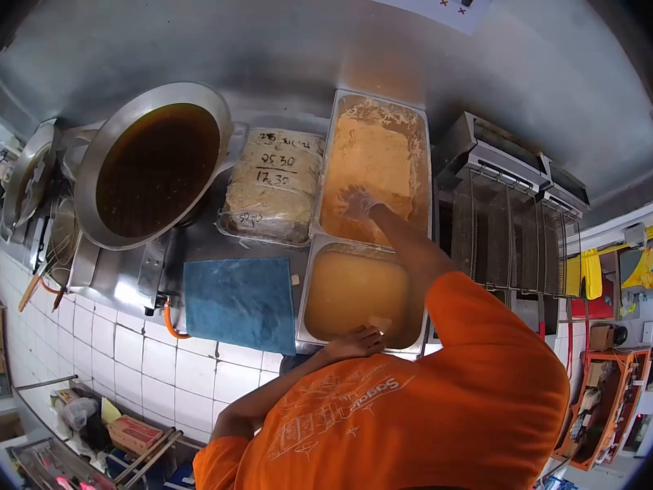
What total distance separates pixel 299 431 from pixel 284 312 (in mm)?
451

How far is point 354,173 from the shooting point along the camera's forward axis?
82.0 centimetres

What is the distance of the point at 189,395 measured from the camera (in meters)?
1.30

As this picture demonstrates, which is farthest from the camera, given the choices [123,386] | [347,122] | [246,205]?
[123,386]

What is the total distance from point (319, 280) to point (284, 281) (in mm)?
107

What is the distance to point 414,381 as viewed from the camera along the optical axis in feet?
0.86

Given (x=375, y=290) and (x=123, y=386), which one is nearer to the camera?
(x=375, y=290)

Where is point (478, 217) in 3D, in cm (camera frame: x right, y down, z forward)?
(56.6, -10.6, 80.2)

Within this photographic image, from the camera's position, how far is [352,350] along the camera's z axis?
1.692 feet

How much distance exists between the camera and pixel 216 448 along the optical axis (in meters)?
0.27

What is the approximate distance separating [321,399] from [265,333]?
15.04 inches

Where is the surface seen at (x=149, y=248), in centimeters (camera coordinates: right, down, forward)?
(-54.3, 0.8, 62.9)

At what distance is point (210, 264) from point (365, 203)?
48.7 centimetres

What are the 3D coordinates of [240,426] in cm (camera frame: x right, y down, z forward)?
(-16.0, 34.2, 36.0)

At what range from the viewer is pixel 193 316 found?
26.15 inches

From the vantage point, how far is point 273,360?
4.666 feet

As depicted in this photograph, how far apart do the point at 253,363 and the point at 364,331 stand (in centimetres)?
116.5

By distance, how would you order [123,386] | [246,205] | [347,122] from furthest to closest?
[123,386], [347,122], [246,205]

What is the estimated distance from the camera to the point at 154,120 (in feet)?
1.82

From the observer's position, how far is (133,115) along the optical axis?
0.54 metres

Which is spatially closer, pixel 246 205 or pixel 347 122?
pixel 246 205

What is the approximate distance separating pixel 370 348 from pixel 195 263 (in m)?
0.56

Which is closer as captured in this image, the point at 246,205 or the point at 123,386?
the point at 246,205
